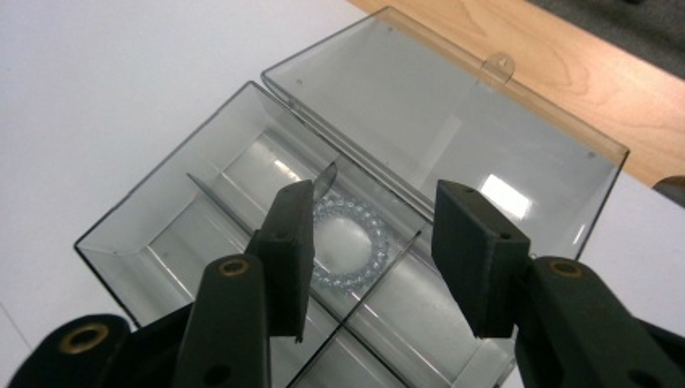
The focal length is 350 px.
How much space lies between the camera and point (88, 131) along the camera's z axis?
0.241 meters

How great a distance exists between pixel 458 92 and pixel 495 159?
0.050m

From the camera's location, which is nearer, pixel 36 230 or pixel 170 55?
pixel 36 230

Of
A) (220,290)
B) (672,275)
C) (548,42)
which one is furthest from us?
(548,42)

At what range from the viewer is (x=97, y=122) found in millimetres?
243

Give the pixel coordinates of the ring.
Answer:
(348,243)

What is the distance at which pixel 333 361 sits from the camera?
0.601ft

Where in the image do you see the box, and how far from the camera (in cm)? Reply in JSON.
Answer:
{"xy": [201, 210], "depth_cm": 21.5}

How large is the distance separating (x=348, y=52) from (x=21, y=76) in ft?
0.798

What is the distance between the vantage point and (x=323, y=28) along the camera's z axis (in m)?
0.255

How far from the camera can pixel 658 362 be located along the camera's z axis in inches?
1.87

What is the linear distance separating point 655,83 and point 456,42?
13.7cm

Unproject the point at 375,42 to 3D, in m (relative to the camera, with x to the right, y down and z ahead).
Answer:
(0.023, -0.105, 0.244)

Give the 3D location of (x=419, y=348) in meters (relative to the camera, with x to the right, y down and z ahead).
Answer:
(0.040, 0.080, 0.182)

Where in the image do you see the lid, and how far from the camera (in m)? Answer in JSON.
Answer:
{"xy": [451, 122], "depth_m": 0.222}

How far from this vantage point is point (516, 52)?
256 mm

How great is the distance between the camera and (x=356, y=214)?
206 mm

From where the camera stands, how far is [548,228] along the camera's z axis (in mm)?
197

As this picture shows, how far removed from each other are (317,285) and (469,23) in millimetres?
223

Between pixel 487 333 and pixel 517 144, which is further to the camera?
pixel 517 144
